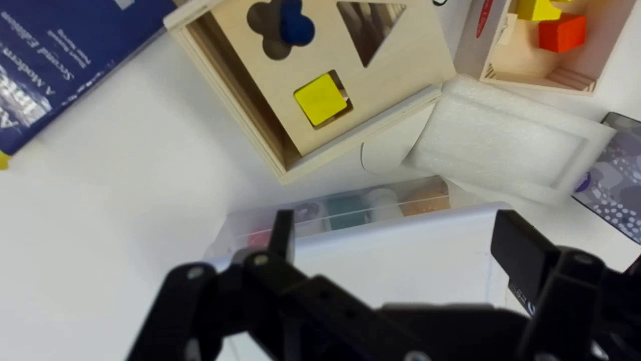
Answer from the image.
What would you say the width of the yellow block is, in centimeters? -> 3.1
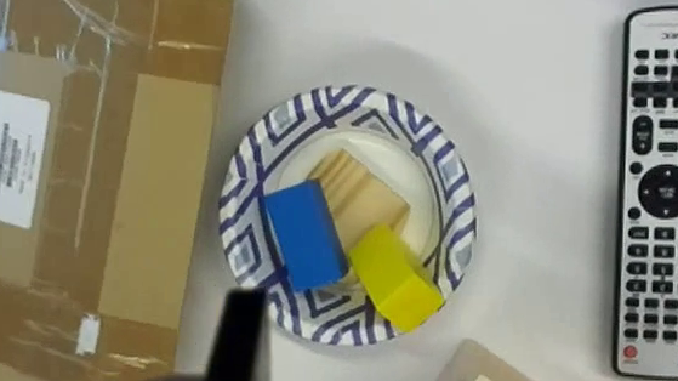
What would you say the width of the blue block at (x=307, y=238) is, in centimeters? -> 3.5
